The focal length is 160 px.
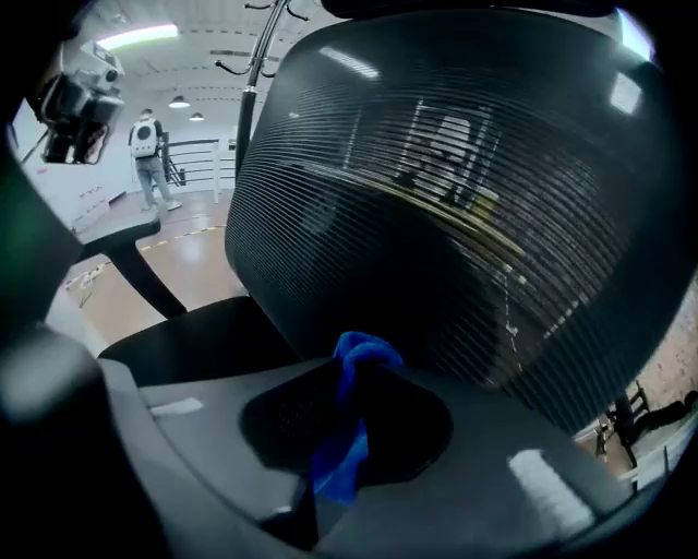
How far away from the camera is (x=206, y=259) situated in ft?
3.380

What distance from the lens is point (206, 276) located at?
0.909 metres

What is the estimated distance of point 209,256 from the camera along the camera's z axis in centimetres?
106.7

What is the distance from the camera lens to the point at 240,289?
3.012 ft

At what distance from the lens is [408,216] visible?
11.8 centimetres

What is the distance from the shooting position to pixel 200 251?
3.505 feet

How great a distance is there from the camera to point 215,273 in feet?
3.129

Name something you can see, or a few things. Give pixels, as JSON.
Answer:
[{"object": "blue cloth", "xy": [346, 448]}]
